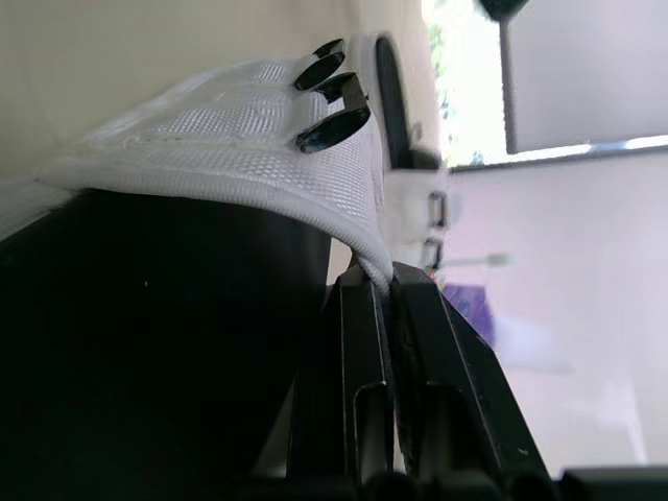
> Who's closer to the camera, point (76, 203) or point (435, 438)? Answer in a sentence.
It's point (435, 438).
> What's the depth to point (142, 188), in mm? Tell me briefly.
70 millimetres, roughly.
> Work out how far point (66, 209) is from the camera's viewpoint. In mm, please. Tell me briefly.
Looks like 83 millimetres.
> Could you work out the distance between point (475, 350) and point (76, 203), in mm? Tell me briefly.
Somewhere around 83 millimetres.
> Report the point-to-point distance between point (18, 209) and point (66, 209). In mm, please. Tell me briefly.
10 millimetres
